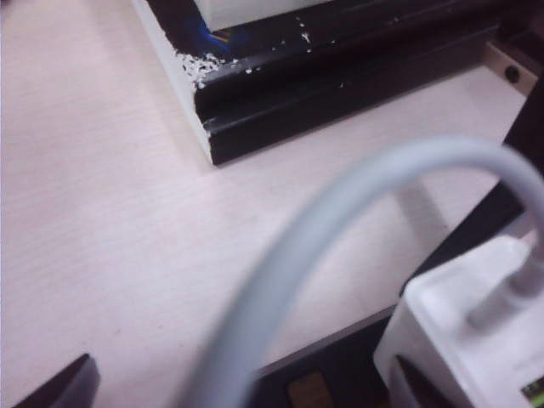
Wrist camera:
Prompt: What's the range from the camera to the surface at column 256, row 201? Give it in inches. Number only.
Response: 7.8

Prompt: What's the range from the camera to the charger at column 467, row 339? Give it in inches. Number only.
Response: 3.2

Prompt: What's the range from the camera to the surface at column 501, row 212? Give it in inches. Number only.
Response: 4.0

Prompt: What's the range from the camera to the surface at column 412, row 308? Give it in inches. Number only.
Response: 3.4

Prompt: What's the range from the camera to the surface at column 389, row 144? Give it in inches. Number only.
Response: 8.7

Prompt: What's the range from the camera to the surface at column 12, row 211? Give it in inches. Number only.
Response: 7.1

